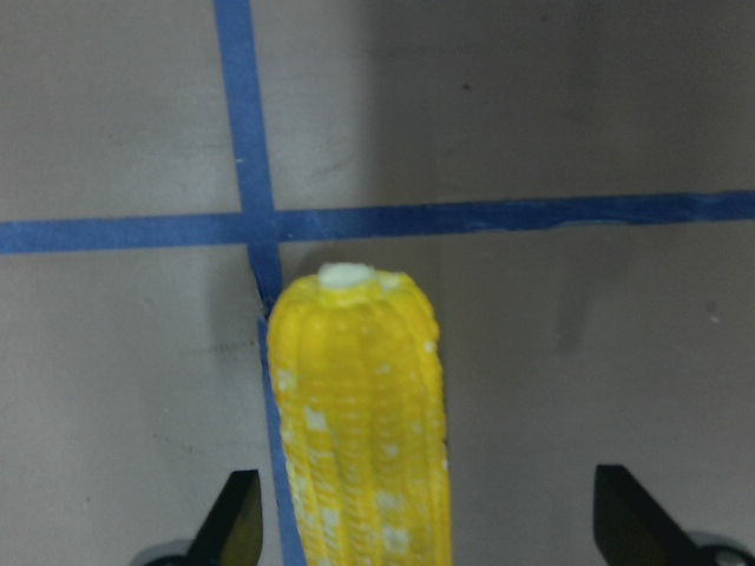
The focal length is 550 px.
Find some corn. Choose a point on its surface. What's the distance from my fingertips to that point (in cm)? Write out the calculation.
Where the fingertips would meet: at (423, 481), depth ≈ 16.0 cm
Corn: at (360, 413), depth ≈ 14.0 cm
Ahead = object depth - fingertip depth = 14.0 - 16.0 = -2.0 cm
Right of the fingertips ≈ -1.8 cm
Down from the fingertips ≈ -2.5 cm
Straight-line distance = sqrt(ahead^2 + right^2 + down^2) = sqrt((-2.0)^2 + (-1.8)^2 + (-2.5)^2) = 3.7 cm
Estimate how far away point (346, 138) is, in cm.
16.5
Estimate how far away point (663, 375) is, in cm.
20.0
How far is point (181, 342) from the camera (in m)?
0.182
